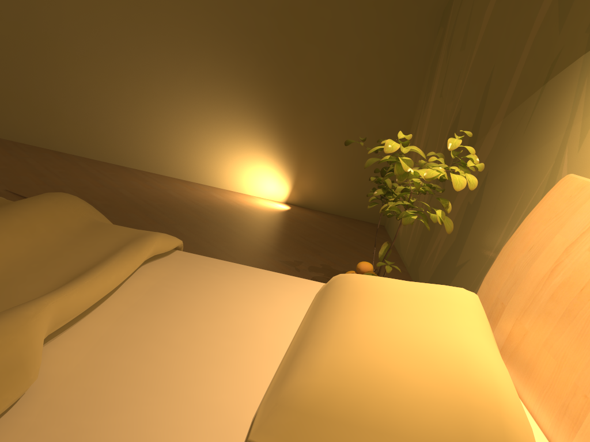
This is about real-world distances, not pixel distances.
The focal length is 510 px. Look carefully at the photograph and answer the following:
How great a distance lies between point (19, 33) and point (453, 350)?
178 inches

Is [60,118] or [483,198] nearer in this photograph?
[483,198]

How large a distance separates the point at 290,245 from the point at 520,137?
1625 millimetres

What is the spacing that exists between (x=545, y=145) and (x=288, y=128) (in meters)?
2.71

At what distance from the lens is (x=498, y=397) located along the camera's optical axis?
2.69 feet

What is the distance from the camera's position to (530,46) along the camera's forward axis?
2149 mm

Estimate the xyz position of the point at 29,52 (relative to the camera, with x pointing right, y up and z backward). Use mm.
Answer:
(-2206, 1398, -4240)

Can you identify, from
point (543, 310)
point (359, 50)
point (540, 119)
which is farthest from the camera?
point (359, 50)

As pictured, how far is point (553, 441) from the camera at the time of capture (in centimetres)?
103

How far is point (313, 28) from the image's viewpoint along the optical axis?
411cm

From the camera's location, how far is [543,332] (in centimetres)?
120

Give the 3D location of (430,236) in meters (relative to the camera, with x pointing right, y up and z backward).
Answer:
(0.79, -0.09, -2.99)

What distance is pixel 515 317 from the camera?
4.38ft

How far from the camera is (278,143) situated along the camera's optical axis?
433 cm

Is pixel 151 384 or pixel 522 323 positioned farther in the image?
pixel 522 323

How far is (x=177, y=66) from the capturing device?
4217mm

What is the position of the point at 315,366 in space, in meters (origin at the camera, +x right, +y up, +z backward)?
(0.04, -0.25, -0.89)

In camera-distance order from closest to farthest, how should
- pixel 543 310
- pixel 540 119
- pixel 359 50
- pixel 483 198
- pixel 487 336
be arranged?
1. pixel 487 336
2. pixel 543 310
3. pixel 540 119
4. pixel 483 198
5. pixel 359 50

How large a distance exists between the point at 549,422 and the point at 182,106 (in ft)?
12.5

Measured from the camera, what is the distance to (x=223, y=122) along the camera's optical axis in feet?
14.2

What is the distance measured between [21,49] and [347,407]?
449cm

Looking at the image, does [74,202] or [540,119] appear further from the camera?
[540,119]

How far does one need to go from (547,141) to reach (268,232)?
1.99 meters
